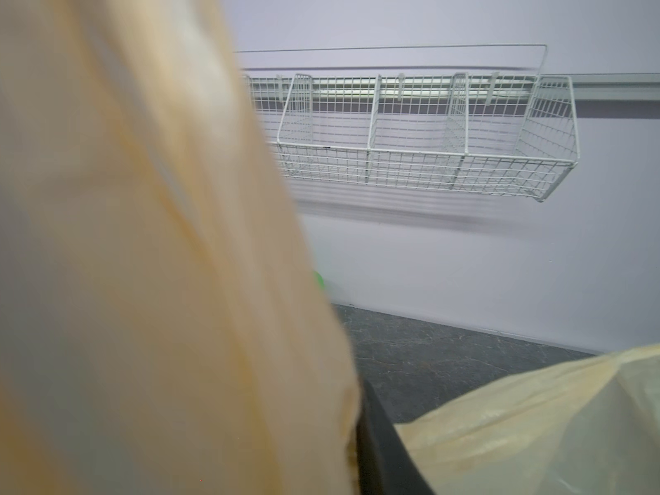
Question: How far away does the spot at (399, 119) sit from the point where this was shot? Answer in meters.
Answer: ~0.455 m

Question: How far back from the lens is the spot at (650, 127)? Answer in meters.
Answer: ~0.397 m

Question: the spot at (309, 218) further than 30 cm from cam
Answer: yes

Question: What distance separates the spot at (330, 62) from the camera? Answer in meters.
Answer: ~0.438 m

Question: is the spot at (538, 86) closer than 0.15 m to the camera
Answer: no

